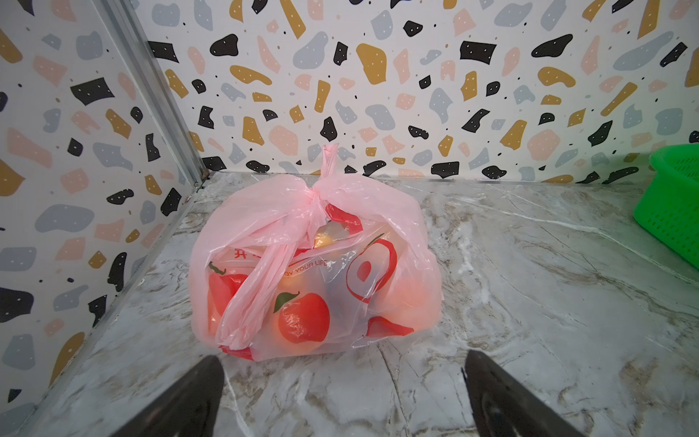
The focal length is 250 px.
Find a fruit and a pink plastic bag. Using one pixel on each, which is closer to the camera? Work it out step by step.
Fruit: pixel (304, 314), depth ≈ 25.1 cm
Pink plastic bag: pixel (314, 270), depth ≈ 28.2 cm
Depths: 25.1 < 28.2
Closer to the camera: fruit
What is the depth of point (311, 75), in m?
0.407
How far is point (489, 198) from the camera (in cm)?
45.3
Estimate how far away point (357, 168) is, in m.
0.521
